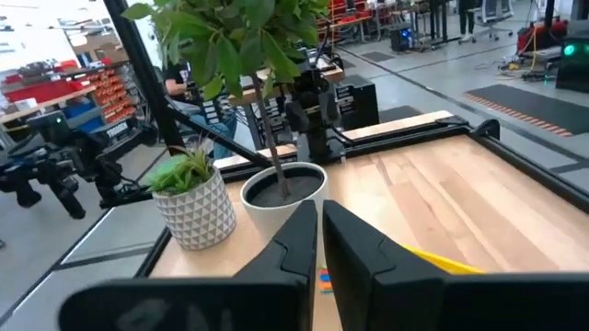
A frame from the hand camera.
Question: Answer this for the image: the point at <81, 255> closer to the camera than the point at <76, 227>? Answer yes or no.
Answer: Yes

Question: Answer this for the image: the point at <46, 73> closer to the camera than the point at <129, 212>? Answer yes or no.
Answer: No

Question: Answer this for the image: the point at <51, 83> closer to the camera than the point at <501, 81>? Answer yes or no.
Answer: Yes

Question: Please give distance of the point at <198, 108> from the point at <76, 227>.
Answer: 154cm

Question: Camera-to-point at <198, 108> range?
Answer: 207cm

